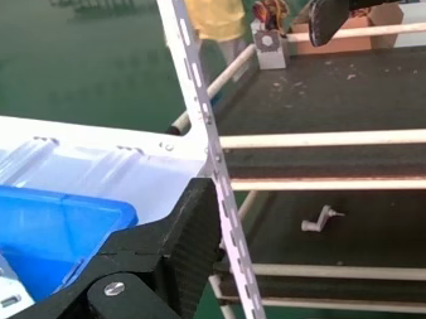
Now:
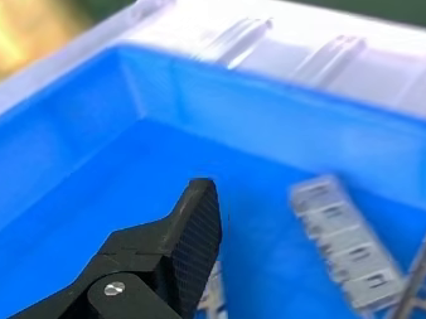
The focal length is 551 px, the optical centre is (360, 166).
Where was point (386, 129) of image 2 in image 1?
[32, 204]
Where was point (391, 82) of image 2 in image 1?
[74, 170]
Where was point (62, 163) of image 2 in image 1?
out of view
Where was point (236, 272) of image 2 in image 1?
out of view
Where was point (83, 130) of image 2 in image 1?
out of view
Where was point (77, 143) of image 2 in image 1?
out of view
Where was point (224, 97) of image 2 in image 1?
out of view
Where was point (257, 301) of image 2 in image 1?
out of view
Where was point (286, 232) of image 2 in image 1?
out of view
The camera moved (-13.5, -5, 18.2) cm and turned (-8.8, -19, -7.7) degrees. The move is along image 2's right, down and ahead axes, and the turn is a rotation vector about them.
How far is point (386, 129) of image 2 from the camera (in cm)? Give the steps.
Same point in image 1: (32, 204)
Lens distortion: small
With the camera's turn undone = (32, 204) rotated by (8.8, 19, 7.7) degrees = (247, 91)
Disparity in x = 247 - 386 = -139 px
Pixels from centre = 247 - 360 = -113 px
Depth = (focal length * move right - pixels from centre * move ahead) / disparity = (551 * (-13.5) - (-113) * 18.2) / (-139) = (-7438.5 - (-2056.6)) / (-139) = -5381.9 / (-139) = 38.7 cm
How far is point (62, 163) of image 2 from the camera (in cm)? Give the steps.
Same point in image 1: out of view, so can't triangulate
Depth ≈ 44.0 cm
